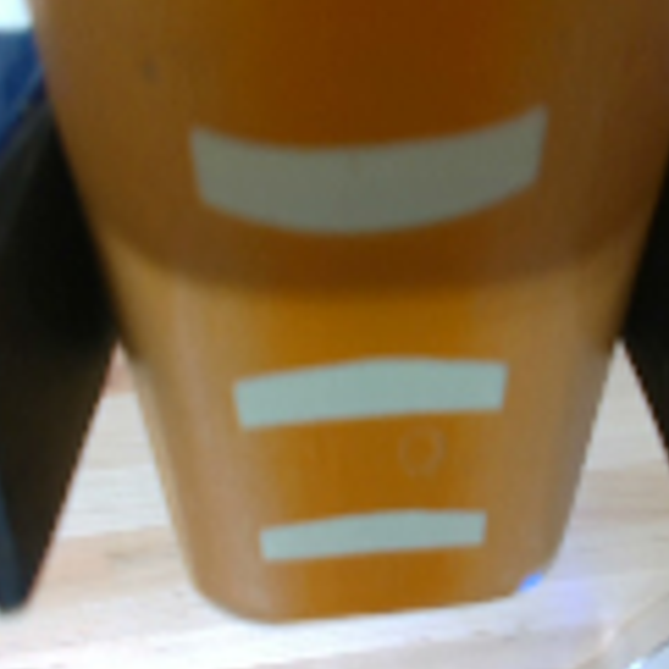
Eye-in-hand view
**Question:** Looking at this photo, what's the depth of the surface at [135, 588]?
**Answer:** 0.414 metres

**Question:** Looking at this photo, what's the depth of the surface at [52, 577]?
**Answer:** 0.408 metres

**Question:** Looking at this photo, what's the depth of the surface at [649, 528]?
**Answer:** 0.405 metres

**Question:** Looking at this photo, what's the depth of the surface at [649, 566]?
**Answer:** 0.419 metres

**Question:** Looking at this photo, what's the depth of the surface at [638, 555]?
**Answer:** 0.414 metres

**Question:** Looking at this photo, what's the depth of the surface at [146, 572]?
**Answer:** 0.409 metres

